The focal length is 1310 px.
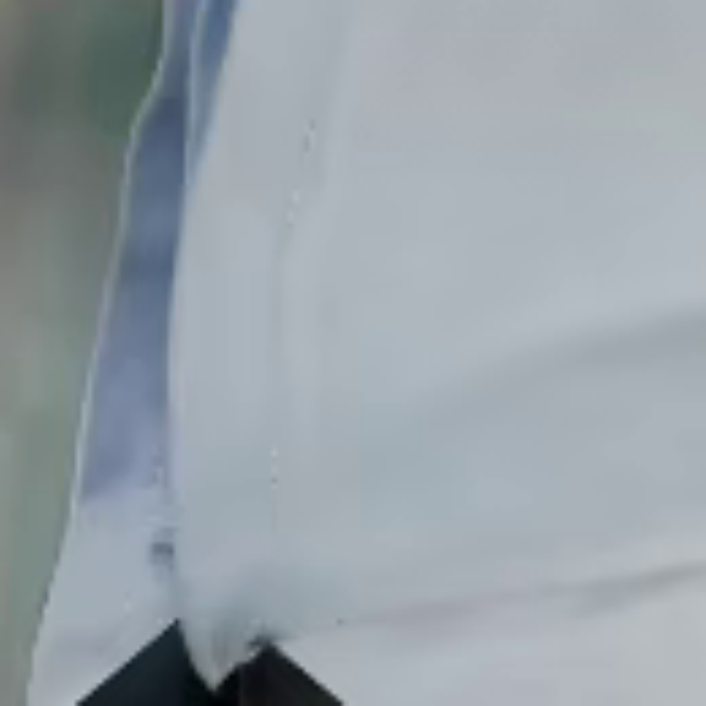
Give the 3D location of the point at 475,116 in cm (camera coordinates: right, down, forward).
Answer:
(1.8, -3.5, 20.2)

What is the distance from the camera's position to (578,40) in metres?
0.204

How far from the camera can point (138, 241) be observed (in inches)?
7.25

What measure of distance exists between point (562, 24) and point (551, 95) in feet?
0.034

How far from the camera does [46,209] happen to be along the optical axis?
177mm

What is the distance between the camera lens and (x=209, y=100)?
0.597 ft

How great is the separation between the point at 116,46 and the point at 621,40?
0.260 feet

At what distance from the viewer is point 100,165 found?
0.179 metres

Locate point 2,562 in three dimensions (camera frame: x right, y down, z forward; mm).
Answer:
(-53, 31, 191)

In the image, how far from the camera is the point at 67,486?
0.192m

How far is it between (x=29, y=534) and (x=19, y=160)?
0.056m

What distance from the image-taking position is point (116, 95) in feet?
0.580

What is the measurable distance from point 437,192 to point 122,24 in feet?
0.182

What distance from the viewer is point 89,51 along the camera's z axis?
17.4cm

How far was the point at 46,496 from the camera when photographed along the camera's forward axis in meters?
0.191

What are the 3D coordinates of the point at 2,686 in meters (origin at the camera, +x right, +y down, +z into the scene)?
(-0.055, 0.052, 0.198)

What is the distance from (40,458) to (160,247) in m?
0.036
